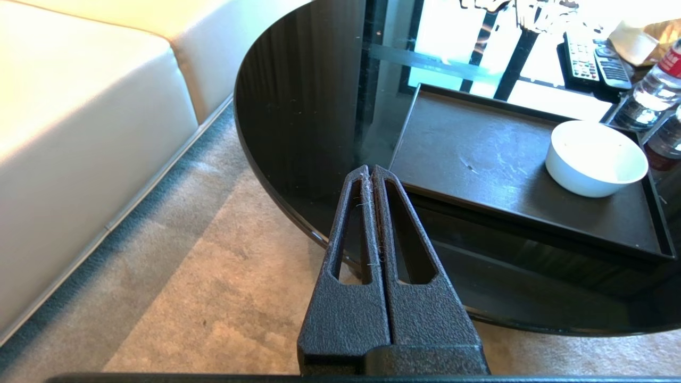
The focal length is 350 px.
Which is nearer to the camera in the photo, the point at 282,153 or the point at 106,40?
the point at 282,153

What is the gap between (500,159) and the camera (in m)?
0.506

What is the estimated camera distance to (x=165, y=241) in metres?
0.922

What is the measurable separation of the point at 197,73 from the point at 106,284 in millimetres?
576

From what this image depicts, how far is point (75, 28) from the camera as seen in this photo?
2.601 ft

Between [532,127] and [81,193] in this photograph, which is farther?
[81,193]

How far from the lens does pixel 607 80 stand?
25.11 inches

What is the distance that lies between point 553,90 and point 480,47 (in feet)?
0.592

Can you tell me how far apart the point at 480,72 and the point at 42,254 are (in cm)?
90.7

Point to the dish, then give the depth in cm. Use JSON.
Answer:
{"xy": [596, 156], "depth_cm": 51.0}

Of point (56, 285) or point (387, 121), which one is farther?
point (56, 285)

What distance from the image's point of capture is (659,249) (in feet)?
1.364

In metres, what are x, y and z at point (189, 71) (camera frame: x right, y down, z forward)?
(-0.381, -0.323, 0.871)

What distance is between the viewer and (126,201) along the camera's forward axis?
81.9cm

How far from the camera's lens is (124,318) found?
0.798m

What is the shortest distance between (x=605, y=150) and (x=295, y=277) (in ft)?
2.197

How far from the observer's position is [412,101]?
584 mm

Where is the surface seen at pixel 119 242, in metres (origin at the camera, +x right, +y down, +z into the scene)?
(-0.585, 0.115, 0.920)
